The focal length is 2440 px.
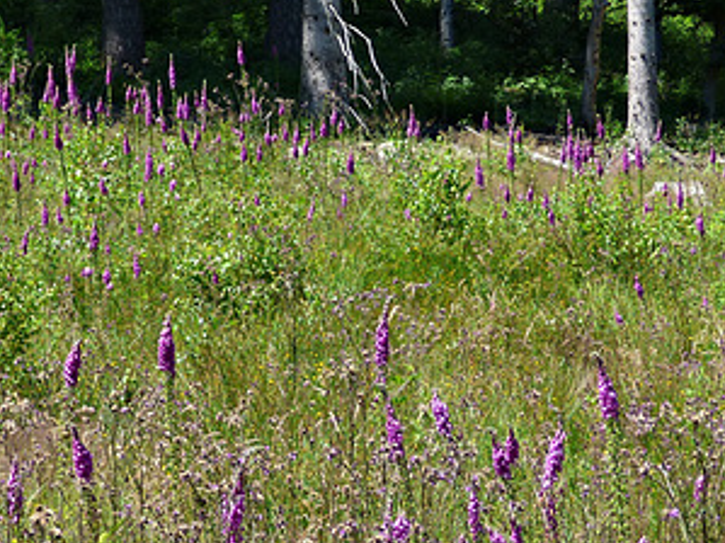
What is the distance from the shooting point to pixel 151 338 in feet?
36.3

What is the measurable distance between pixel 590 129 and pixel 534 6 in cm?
1354

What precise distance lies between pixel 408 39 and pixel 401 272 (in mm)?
28861

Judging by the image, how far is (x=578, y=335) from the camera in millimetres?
11439

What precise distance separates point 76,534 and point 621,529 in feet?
5.39

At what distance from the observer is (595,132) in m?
31.4

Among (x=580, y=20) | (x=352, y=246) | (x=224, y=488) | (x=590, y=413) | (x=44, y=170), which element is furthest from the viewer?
(x=580, y=20)

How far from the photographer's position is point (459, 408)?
29.8ft

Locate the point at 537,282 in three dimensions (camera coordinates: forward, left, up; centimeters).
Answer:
(1310, -94, -6)

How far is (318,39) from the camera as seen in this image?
22.2 meters

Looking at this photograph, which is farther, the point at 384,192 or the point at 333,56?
the point at 333,56

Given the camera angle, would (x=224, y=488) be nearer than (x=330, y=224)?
Yes

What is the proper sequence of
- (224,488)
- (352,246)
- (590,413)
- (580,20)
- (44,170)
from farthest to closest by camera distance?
(580,20)
(44,170)
(352,246)
(590,413)
(224,488)

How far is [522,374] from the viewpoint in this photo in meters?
10.5

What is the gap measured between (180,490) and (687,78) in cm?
3314

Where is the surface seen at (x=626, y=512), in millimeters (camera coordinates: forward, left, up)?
(7151, -774, -707)

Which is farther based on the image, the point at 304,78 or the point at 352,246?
the point at 304,78

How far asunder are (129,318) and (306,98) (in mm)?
11417

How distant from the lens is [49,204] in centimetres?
1504

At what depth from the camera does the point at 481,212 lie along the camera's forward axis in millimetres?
15672

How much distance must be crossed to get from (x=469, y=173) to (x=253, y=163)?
144 cm

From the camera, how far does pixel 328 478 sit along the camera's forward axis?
7.83 m

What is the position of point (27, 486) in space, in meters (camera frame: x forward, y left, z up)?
(7.91, 1.09, -0.70)
